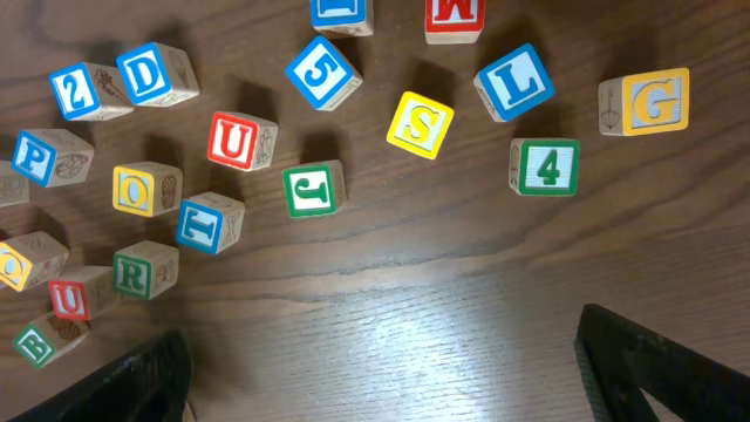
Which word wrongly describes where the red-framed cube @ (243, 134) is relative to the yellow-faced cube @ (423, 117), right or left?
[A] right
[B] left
A

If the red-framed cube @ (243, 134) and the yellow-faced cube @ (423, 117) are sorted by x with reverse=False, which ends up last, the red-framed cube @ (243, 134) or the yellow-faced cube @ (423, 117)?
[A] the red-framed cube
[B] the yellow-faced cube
B

